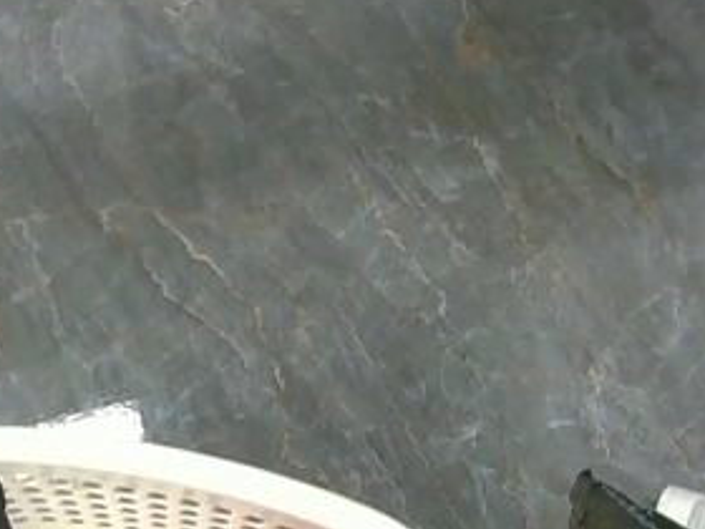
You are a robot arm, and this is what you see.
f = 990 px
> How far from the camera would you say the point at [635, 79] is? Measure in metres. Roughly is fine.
About 0.51 metres.
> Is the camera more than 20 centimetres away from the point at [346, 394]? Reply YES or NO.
YES
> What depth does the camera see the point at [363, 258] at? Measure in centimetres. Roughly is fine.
45 centimetres.
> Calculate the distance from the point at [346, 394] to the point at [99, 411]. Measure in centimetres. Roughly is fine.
11 centimetres or so.
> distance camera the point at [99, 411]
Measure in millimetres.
That's 411 millimetres.
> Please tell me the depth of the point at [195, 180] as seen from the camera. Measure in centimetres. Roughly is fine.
46 centimetres, roughly.
